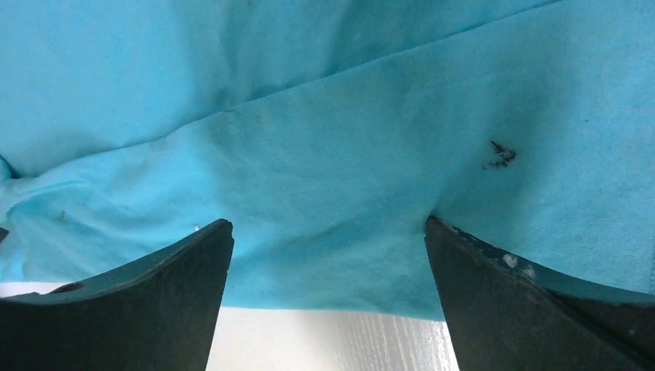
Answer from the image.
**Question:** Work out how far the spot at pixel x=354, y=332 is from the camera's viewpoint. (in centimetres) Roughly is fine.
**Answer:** 20 centimetres

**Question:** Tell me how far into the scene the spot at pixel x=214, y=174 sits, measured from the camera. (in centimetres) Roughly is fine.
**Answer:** 18 centimetres

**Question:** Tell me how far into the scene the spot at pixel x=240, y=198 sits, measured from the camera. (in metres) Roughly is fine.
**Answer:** 0.18 metres

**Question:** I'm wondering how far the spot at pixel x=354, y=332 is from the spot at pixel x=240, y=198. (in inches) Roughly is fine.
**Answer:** 4 inches

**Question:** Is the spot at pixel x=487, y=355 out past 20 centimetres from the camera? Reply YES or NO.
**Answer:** NO

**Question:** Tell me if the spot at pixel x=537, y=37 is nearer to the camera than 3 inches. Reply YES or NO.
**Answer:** NO

